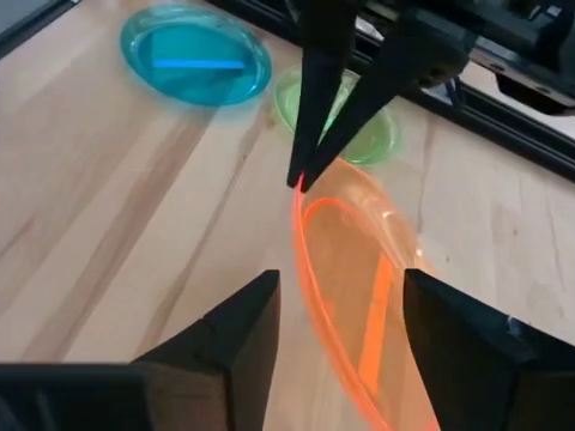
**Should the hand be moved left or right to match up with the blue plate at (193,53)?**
The answer is left.

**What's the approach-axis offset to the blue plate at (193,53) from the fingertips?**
0.355 metres more.

